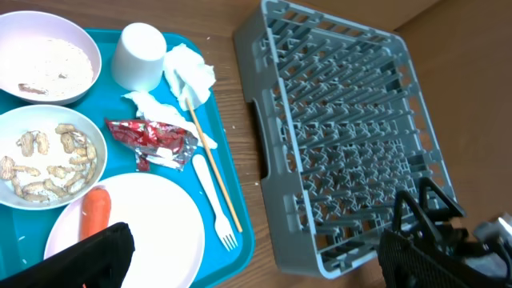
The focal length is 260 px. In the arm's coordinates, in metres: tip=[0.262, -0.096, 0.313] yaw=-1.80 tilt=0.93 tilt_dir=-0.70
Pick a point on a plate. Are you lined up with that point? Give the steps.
Plate: pixel (154, 205)
Going straight down, the gripper lands at: (133, 235)
Gap right in the image: about 0.021 m
Gap up in the image: about 0.042 m
Image right, in the arm's axes = (cos(yaw), sin(yaw)) = (cos(-1.80), sin(-1.80)) = (-0.227, -0.974)
Image up, in the arm's axes = (-sin(yaw), cos(yaw)) = (0.974, -0.227)
Move = gap right * image right + gap up * image up = 0.021 * (-0.227, -0.974) + 0.042 * (0.974, -0.227) = (0.036, -0.030) m
New position = tip + move = (0.262, -0.096) + (0.036, -0.030) = (0.298, -0.126) m
Distance to move = sqrt(0.036^2 + (-0.030)^2) = 0.047 m
Lined up (within 0.02 m)? 0.047 >= 0.02, so no
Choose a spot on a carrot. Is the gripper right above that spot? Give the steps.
Carrot: pixel (97, 204)
Going straight down, the gripper lands at: (133, 235)
Gap right in the image: about -0.050 m
Gap up in the image: about 0.035 m
Image right, in the arm's axes = (cos(yaw), sin(yaw)) = (cos(-1.80), sin(-1.80)) = (-0.227, -0.974)
Image up, in the arm's axes = (-sin(yaw), cos(yaw)) = (0.974, -0.227)
Move = gap right * image right + gap up * image up = -0.050 * (-0.227, -0.974) + 0.035 * (0.974, -0.227) = (0.045, 0.041) m
New position = tip + move = (0.262, -0.096) + (0.045, 0.041) = (0.307, -0.055) m
Distance to move = sqrt(0.045^2 + 0.041^2) = 0.061 m
Lined up (within 0.02 m)? 0.061 >= 0.02, so no
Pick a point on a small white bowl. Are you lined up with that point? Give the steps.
Small white bowl: pixel (34, 117)
Going straight down, the gripper lands at: (133, 235)
Gap right in the image: about -0.133 m
Gap up in the image: about 0.129 m
Image right, in the arm's axes = (cos(yaw), sin(yaw)) = (cos(-1.80), sin(-1.80)) = (-0.227, -0.974)
Image up, in the arm's axes = (-sin(yaw), cos(yaw)) = (0.974, -0.227)
Move = gap right * image right + gap up * image up = -0.133 * (-0.227, -0.974) + 0.129 * (0.974, -0.227) = (0.156, 0.100) m
New position = tip + move = (0.262, -0.096) + (0.156, 0.100) = (0.418, 0.004) m
Distance to move = sqrt(0.156^2 + 0.100^2) = 0.185 m
Lined up (within 0.02 m)? 0.185 >= 0.02, so no
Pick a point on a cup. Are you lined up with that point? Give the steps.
Cup: pixel (138, 60)
Going straight down, the gripper lands at: (133, 235)
Gap right in the image: about -0.039 m
Gap up in the image: about 0.217 m
Image right, in the arm's axes = (cos(yaw), sin(yaw)) = (cos(-1.80), sin(-1.80)) = (-0.227, -0.974)
Image up, in the arm's axes = (-sin(yaw), cos(yaw)) = (0.974, -0.227)
Move = gap right * image right + gap up * image up = -0.039 * (-0.227, -0.974) + 0.217 * (0.974, -0.227) = (0.220, -0.011) m
New position = tip + move = (0.262, -0.096) + (0.220, -0.011) = (0.482, -0.107) m
Distance to move = sqrt(0.220^2 + (-0.011)^2) = 0.220 m
Lined up (within 0.02 m)? 0.220 >= 0.02, so no
